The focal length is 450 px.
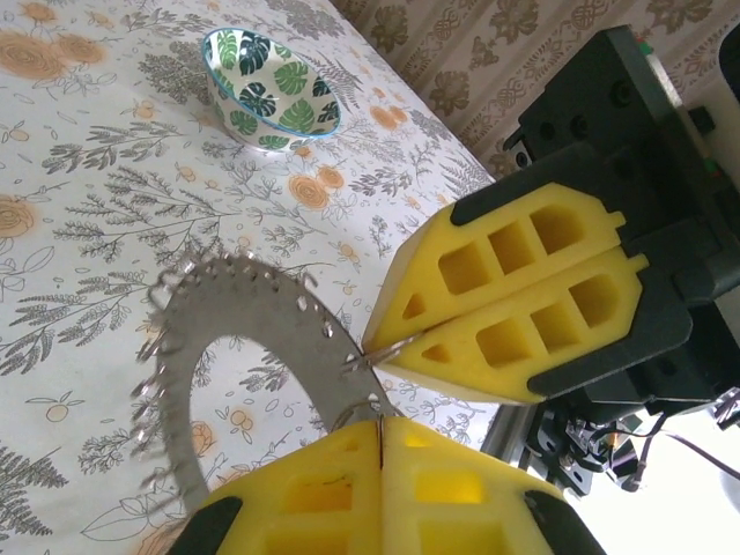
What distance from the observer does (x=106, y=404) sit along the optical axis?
224 millimetres

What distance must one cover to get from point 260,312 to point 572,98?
10.7 cm

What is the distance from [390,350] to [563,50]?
64.1 centimetres

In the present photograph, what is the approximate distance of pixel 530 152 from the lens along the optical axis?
15.1 cm

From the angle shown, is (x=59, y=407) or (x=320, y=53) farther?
(x=320, y=53)

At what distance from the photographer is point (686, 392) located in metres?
0.130

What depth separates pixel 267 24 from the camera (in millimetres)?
530

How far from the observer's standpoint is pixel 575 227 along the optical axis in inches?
4.12

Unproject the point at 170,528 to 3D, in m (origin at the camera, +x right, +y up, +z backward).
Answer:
(-0.096, -0.119, -0.211)

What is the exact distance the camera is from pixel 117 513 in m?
0.203

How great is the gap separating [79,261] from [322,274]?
16.4 cm

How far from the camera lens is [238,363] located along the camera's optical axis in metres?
0.277

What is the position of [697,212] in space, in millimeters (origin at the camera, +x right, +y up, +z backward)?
(77, 16, -105)

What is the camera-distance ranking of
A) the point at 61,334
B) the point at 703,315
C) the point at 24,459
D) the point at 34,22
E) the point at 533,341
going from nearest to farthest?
the point at 533,341, the point at 703,315, the point at 24,459, the point at 61,334, the point at 34,22

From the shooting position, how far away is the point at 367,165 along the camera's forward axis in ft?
1.590

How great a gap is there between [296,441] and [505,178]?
21.9 cm

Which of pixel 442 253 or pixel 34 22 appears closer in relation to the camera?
pixel 442 253

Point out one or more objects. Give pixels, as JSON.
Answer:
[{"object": "keyring", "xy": [389, 345]}]
